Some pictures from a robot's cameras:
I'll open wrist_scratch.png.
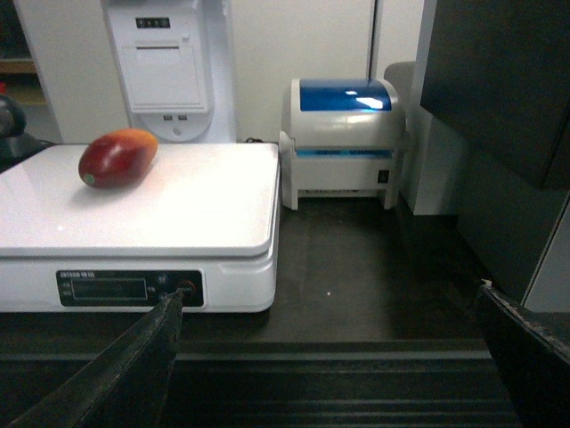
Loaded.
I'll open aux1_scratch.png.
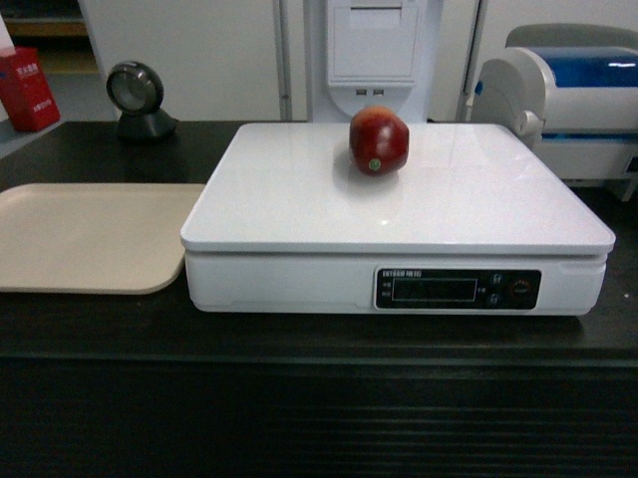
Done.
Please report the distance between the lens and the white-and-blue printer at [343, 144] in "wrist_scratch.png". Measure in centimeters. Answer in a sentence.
The distance from the camera to the white-and-blue printer at [343, 144] in "wrist_scratch.png" is 50.1 cm.

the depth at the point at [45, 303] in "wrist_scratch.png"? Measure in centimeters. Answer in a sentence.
The camera sees the point at [45, 303] in "wrist_scratch.png" at a depth of 33.2 cm.

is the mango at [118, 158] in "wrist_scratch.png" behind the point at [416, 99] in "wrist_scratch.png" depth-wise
No.

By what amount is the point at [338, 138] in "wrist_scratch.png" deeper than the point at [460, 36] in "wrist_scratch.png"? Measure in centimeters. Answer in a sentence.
With the point at [460, 36] in "wrist_scratch.png" set to zero depth, the point at [338, 138] in "wrist_scratch.png" sits at 14.8 cm.

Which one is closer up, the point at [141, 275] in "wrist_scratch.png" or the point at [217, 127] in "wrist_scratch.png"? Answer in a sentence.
When the point at [141, 275] in "wrist_scratch.png" and the point at [217, 127] in "wrist_scratch.png" are compared by distance to the camera, the closer is the point at [141, 275] in "wrist_scratch.png".

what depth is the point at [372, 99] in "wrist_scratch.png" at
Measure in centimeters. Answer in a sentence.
The image puts the point at [372, 99] in "wrist_scratch.png" at a depth of 49.8 cm.

